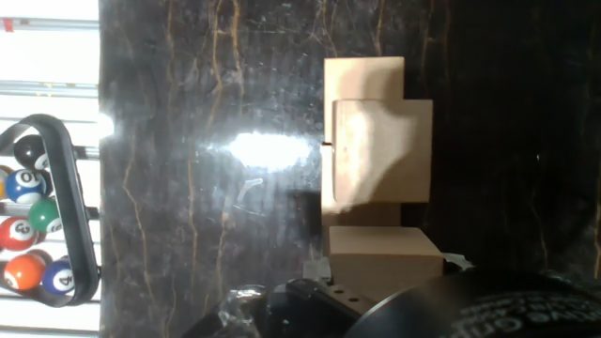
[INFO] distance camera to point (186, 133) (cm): 31
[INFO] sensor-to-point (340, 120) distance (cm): 21
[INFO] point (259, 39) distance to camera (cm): 30
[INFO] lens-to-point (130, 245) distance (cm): 32
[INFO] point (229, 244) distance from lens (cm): 32
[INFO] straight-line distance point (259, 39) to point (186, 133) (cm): 9
